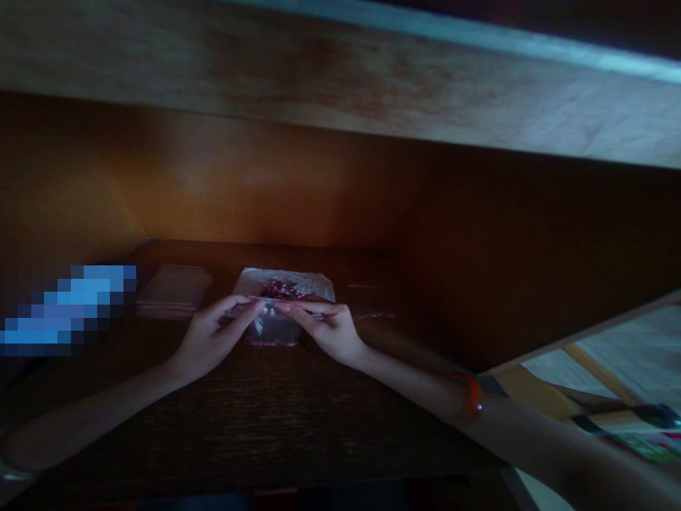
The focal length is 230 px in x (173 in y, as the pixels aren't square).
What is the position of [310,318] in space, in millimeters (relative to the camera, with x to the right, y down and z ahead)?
(-35, 95, 254)

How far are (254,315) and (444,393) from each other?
23.5cm

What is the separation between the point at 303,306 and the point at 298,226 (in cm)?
27.1

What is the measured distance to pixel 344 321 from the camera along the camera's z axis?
10.40 inches

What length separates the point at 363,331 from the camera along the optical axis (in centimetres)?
34.4

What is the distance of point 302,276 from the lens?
431 millimetres

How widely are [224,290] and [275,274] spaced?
0.10 meters

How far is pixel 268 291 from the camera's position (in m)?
0.37

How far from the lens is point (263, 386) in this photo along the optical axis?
24.2 centimetres

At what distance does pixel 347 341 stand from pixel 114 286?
0.35 metres

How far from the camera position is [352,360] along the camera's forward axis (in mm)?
255

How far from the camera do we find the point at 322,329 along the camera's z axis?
0.821 ft

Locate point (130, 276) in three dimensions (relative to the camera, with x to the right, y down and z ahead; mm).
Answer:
(-326, 43, 312)

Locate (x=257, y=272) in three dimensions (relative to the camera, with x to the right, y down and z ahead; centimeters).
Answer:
(-16.1, 4.4, 41.5)

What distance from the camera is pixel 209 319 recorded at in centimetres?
22.2

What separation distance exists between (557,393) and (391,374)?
36.6 centimetres

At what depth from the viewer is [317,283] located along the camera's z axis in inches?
16.63
